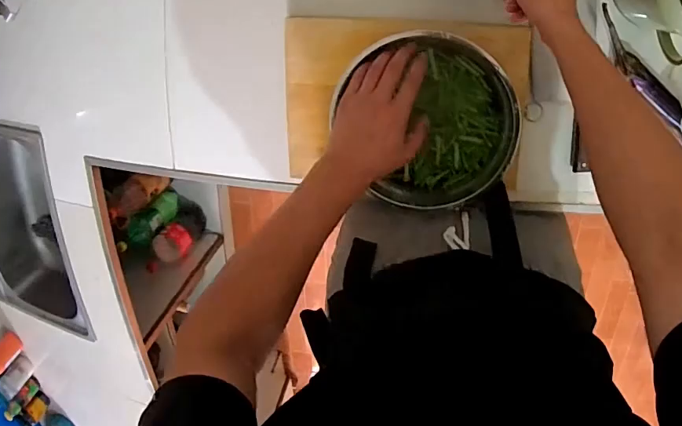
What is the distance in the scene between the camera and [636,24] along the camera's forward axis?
1.787 feet

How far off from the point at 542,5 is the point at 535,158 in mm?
271

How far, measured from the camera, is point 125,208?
4.813 ft

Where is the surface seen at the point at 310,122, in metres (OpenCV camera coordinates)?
(-0.044, -0.127, 0.685)

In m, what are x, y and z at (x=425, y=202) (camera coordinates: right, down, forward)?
(0.116, -0.014, 0.663)

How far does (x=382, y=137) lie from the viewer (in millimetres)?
518

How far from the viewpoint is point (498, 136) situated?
23.56 inches

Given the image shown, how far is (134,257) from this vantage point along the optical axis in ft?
4.663

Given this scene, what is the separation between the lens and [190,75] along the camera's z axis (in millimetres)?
709

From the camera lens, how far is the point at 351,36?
0.618 m

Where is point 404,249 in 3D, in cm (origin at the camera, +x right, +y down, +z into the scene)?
(8.1, 4.8, 63.0)

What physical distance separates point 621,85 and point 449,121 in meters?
0.274

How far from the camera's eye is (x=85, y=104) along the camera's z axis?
2.539ft

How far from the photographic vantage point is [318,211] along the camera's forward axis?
1.652 ft
